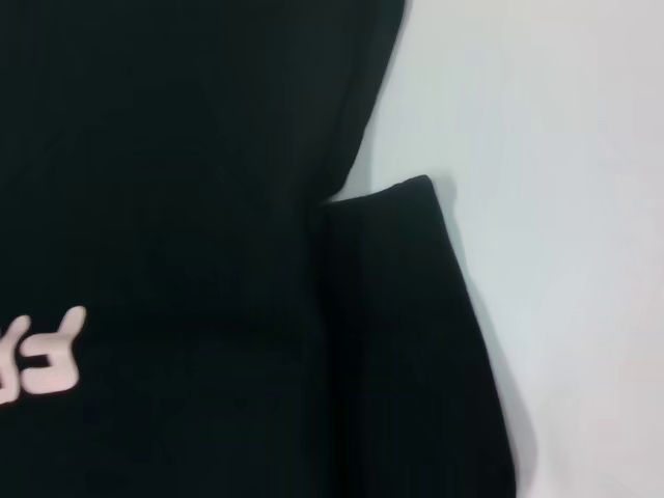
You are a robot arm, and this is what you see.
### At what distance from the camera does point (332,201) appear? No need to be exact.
30cm

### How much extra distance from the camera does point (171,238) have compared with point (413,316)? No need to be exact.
6cm

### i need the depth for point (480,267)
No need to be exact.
26cm

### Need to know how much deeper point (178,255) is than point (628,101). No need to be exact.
6cm

